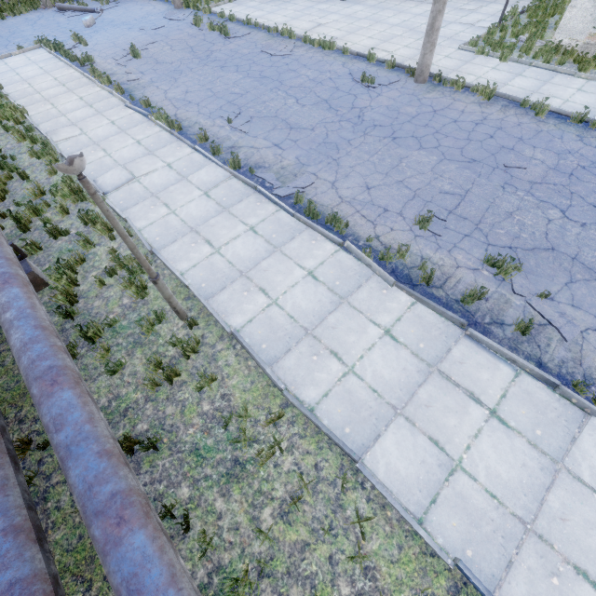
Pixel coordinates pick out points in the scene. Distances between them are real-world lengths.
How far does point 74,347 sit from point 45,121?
10.6 metres

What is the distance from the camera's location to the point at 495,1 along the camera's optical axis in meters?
16.1

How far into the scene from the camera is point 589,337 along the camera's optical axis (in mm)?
5227

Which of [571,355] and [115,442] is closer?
[115,442]

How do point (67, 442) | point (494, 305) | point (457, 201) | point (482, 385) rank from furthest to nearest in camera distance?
point (457, 201) > point (494, 305) > point (482, 385) > point (67, 442)

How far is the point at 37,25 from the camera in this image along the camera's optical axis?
18219 mm

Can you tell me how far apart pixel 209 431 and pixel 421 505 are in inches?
126

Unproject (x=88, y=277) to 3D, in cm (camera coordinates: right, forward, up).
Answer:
(-465, 663, 47)

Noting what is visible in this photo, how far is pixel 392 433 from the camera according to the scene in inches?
178

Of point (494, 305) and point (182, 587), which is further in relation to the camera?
point (494, 305)

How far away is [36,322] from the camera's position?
4.56m

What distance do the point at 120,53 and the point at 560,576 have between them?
2234cm

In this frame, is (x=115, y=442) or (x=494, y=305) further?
(x=494, y=305)

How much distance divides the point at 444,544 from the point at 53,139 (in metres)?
14.6

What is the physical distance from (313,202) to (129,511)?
6753 mm

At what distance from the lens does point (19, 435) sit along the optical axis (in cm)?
482

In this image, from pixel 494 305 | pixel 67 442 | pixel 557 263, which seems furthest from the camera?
pixel 557 263

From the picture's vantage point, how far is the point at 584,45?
1131 centimetres

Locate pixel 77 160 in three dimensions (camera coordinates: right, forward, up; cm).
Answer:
(-229, 310, 143)

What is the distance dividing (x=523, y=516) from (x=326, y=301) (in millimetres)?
4208

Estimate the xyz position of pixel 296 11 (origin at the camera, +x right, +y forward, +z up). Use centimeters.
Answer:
(-8, 1698, 1632)

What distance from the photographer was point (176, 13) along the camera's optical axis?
18.1 m

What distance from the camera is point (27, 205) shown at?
7.64 meters
